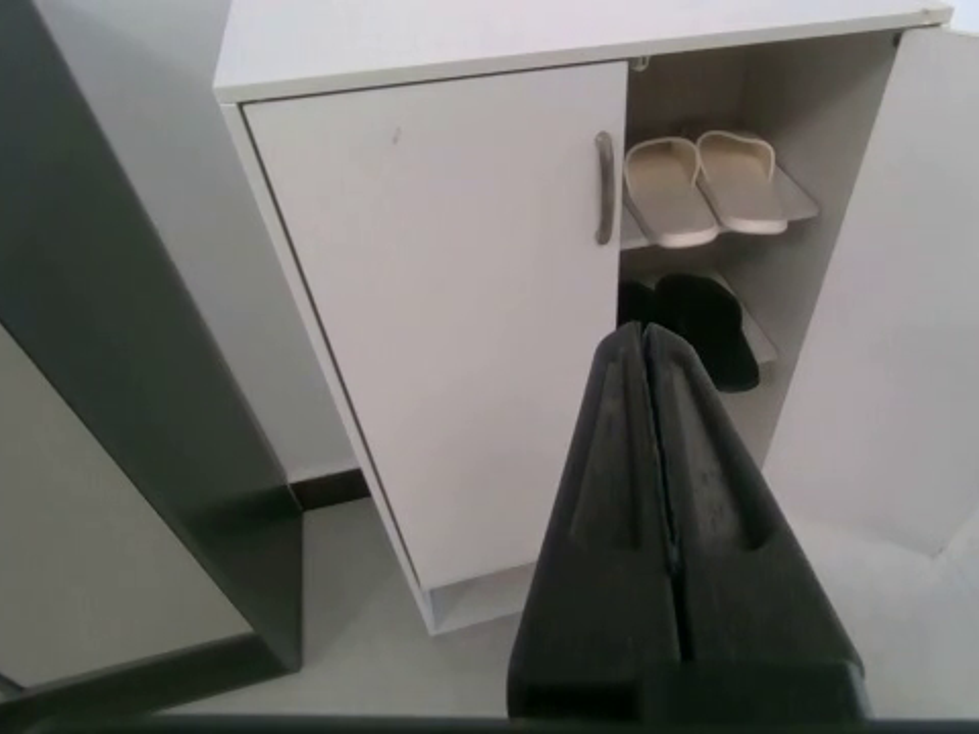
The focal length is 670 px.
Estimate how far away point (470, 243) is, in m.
0.48
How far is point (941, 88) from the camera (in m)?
0.49
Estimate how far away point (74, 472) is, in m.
0.52
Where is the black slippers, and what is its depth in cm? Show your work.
Location: (725, 325)
Edges: (635, 281), (756, 361)
Span in pixels = sqrt((756 - 635)^2 + (361 - 281)^2) = 145 px
Physical span: about 18.3 cm
Depth = focal length * physical span / span in pixels = 670 * 18.3 / 145 = 84.6 cm
